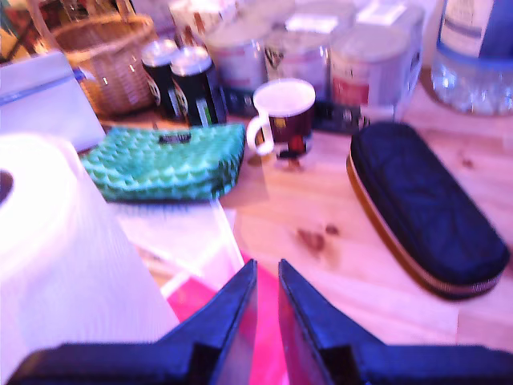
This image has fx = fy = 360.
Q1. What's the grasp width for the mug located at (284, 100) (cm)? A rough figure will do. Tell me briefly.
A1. Best guess: 7 cm.

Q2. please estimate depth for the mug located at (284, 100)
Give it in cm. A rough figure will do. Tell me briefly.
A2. 48 cm or so.

